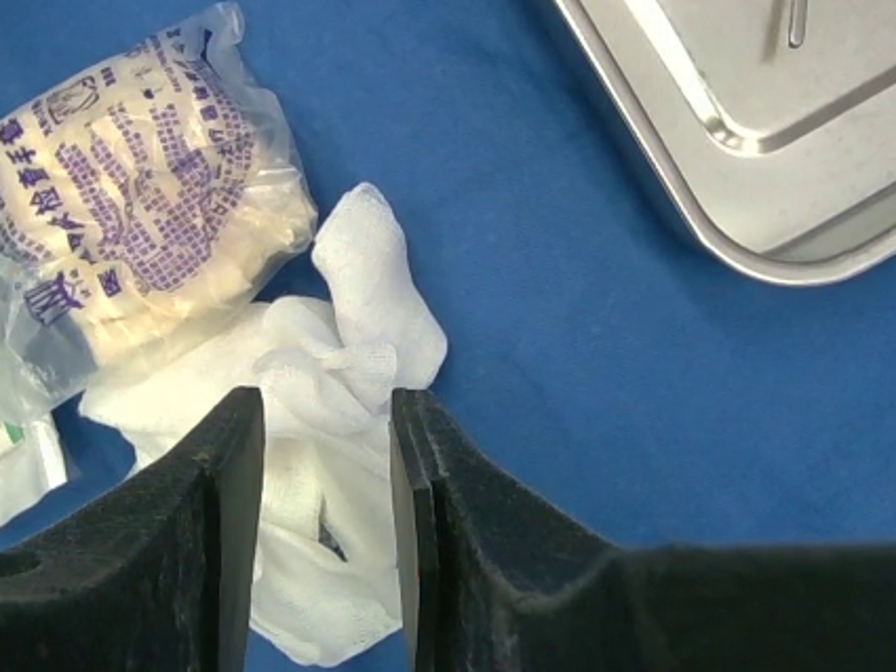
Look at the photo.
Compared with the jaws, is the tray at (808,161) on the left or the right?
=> Should be right.
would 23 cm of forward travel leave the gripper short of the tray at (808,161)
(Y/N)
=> N
